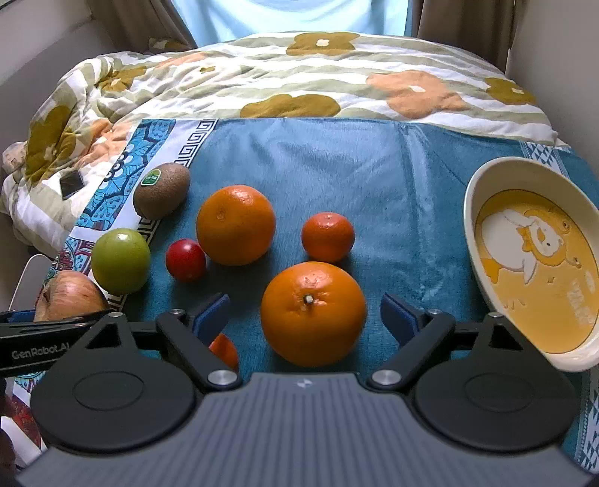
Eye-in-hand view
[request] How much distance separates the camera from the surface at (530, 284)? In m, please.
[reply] 0.167 m.
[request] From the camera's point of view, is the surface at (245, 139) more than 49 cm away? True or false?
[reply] False.
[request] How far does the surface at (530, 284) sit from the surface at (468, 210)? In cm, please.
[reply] 8.7 cm.
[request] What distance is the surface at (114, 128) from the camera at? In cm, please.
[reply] 75.7 cm.
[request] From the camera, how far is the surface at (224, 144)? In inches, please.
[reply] 11.7 in.
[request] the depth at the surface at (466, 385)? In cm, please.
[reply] 4.8 cm.
